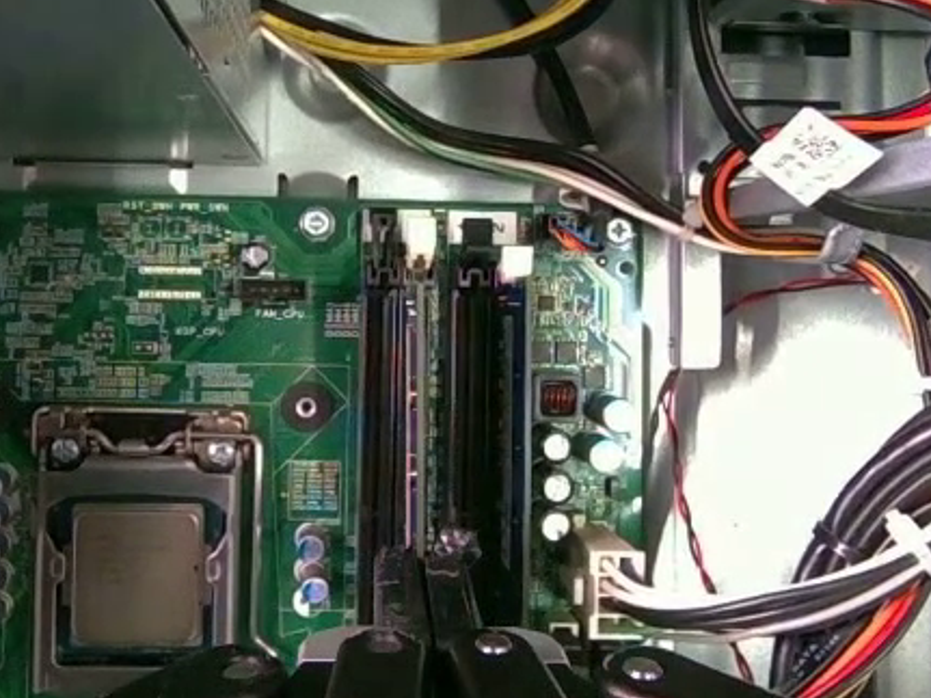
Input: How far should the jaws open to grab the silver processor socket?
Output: 0.032 m
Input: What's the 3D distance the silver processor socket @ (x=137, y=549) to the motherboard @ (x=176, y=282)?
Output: 0.062 m
